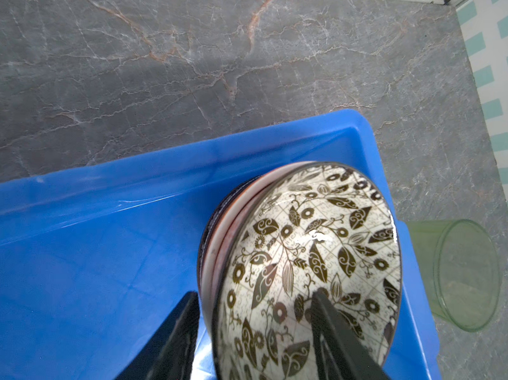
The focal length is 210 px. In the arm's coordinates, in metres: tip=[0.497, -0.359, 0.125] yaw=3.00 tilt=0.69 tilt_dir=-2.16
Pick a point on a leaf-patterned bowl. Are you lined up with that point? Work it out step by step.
Leaf-patterned bowl: at (316, 235)
Where the gripper would land if it went straight down: (234, 287)
Gap right in the picture ≈ 0.062 m
Gap up in the picture ≈ 0.024 m
Picture right, in the arm's axes = (cos(yaw), sin(yaw)) = (cos(3.00), sin(3.00)) = (-0.990, 0.141)
Picture up, in the arm's axes = (-sin(yaw), cos(yaw)) = (-0.141, -0.990)
Move = gap right × picture right + gap up × picture up = 0.062 × (-0.990, 0.141) + 0.024 × (-0.141, -0.990) = (-0.065, -0.015) m
Goal = tip + move = (0.497, -0.359) + (-0.065, -0.015) = (0.432, -0.374) m
Distance to move = √((-0.065)² + (-0.015)²) = 0.067 m
Lined up (within 0.02 m)? 0.067 ≥ 0.02, so no
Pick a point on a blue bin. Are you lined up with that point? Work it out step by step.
Blue bin: at (70, 249)
Where the gripper would land if it went straight down: (234, 287)
Gap right in the picture ≈ -0.104 m
Gap up in the picture ≈ 0.015 m
Picture right, in the arm's axes = (cos(yaw), sin(yaw)) = (cos(3.00), sin(3.00)) = (-0.990, 0.141)
Picture up, in the arm's axes = (-sin(yaw), cos(yaw)) = (-0.141, -0.990)
Move = gap right × picture right + gap up × picture up = -0.104 × (-0.990, 0.141) + 0.015 × (-0.141, -0.990) = (0.101, -0.030) m
Goal = tip + move = (0.497, -0.359) + (0.101, -0.030) = (0.598, -0.389) m
Distance to move = √(0.101² + (-0.030)²) = 0.105 m
Lined up (within 0.02 m)? 0.105 ≥ 0.02, so no
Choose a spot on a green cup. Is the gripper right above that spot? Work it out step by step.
Green cup: at (456, 254)
Where the gripper would land if it went straight down: (234, 287)
Gap right in the picture ≈ 0.181 m
Gap up in the picture ≈ 0.008 m
Picture right, in the arm's axes = (cos(yaw), sin(yaw)) = (cos(3.00), sin(3.00)) = (-0.990, 0.141)
Picture up, in the arm's axes = (-sin(yaw), cos(yaw)) = (-0.141, -0.990)
Move = gap right × picture right + gap up × picture up = 0.181 × (-0.990, 0.141) + 0.008 × (-0.141, -0.990) = (-0.180, 0.018) m
Goal = tip + move = (0.497, -0.359) + (-0.180, 0.018) = (0.317, -0.341) m
Distance to move = √((-0.180)² + 0.018²) = 0.181 m
Lined up (within 0.02 m)? 0.181 ≥ 0.02, so no
